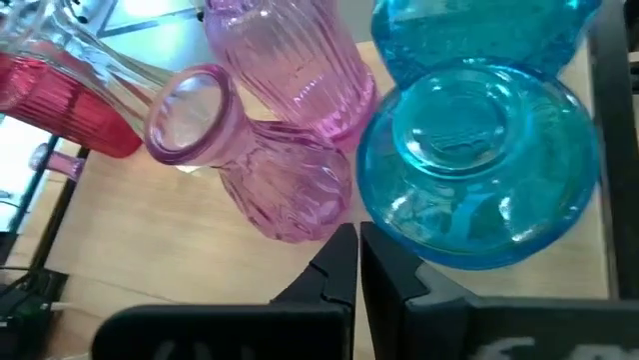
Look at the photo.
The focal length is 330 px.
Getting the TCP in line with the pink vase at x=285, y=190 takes 2.9 centimeters left and 0.1 centimeters up.
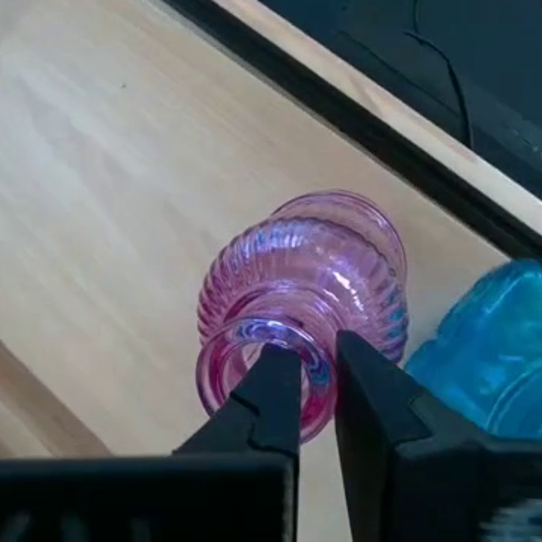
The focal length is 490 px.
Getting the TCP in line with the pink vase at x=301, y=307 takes 0.3 centimeters left and 0.9 centimeters up.
